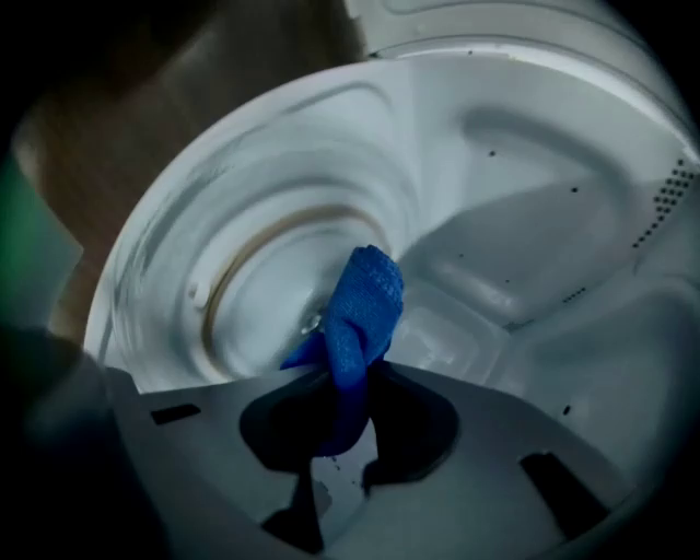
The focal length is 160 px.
(1) how much further back is the surface at 385,231 compared to the cloth at pixel 363,311
Solution: Around 52 mm.
(2) how much further back is the surface at 395,174 compared to the surface at 289,191
Solution: Around 39 mm.
(3) how much further back is the surface at 466,177 compared to the surface at 356,324
Solution: Around 23 mm.
